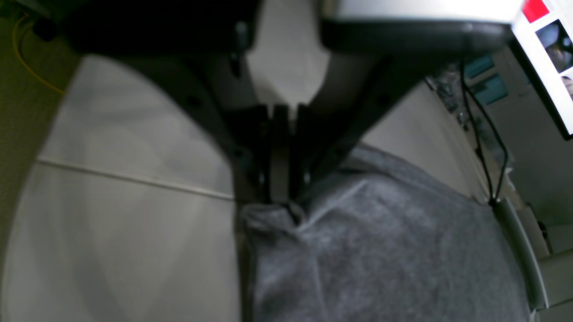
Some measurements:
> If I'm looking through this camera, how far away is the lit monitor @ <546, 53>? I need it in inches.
18.9
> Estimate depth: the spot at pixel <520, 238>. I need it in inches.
18.0
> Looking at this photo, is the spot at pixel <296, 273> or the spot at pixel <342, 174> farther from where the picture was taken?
spot at pixel <342, 174>
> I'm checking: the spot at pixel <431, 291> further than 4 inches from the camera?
yes
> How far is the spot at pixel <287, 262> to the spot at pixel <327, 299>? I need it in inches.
1.1
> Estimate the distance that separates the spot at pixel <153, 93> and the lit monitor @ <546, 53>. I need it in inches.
29.4
